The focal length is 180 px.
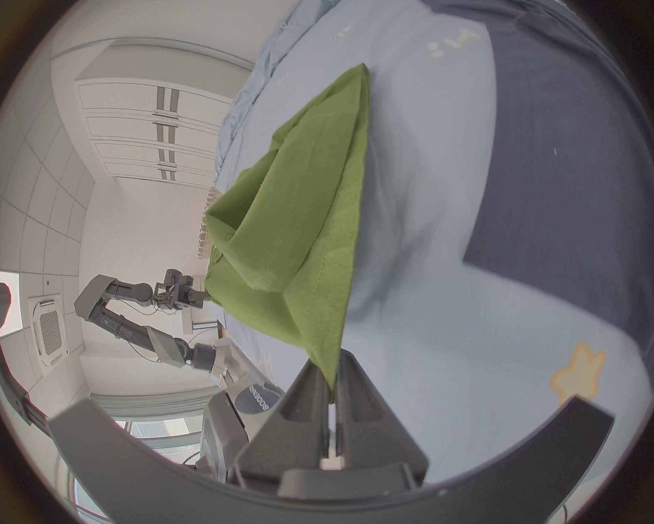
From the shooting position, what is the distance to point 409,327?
0.328 ft

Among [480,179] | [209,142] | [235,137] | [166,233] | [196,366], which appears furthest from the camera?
[166,233]

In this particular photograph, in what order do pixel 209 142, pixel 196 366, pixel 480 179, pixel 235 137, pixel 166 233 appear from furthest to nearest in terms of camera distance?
pixel 166 233 > pixel 209 142 > pixel 235 137 > pixel 196 366 > pixel 480 179

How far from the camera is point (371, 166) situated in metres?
0.126

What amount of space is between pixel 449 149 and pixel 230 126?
1.066 metres

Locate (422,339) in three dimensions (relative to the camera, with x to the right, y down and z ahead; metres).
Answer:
(0.058, 0.046, 0.093)

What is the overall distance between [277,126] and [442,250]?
1.199 ft

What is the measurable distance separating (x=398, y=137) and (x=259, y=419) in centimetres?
34.9

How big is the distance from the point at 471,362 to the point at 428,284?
5.0 centimetres

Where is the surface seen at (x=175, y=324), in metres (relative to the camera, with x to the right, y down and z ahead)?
(-2.648, 1.094, 2.423)

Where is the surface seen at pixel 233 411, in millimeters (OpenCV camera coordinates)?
(-139, 224, 198)

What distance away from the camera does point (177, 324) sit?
245.2 centimetres

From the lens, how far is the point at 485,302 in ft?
0.224

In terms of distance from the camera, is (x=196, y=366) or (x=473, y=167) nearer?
(x=473, y=167)

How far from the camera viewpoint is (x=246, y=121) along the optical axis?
1.887 ft

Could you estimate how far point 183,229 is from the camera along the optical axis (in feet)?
7.344

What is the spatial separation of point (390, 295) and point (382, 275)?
0.015 m

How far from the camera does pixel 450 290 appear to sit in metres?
0.083

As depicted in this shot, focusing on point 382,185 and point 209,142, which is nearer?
point 382,185

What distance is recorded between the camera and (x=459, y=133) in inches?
2.97

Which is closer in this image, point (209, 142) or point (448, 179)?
point (448, 179)

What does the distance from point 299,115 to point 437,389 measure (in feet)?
0.935

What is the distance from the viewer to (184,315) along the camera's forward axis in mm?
2513
